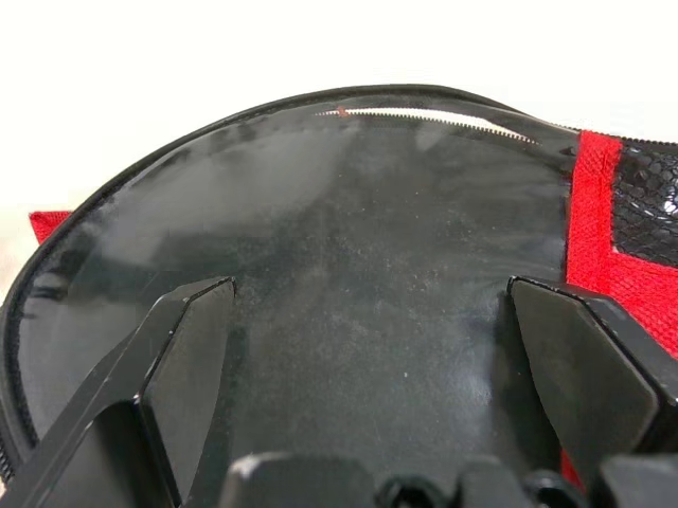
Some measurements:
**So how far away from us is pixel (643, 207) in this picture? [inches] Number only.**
4.1

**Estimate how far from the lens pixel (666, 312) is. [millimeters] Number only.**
89

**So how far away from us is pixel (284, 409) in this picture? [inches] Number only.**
3.8

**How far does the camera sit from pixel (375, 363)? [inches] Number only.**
4.1

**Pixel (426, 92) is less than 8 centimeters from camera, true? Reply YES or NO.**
NO.

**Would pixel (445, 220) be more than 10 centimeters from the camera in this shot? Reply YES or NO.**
YES.

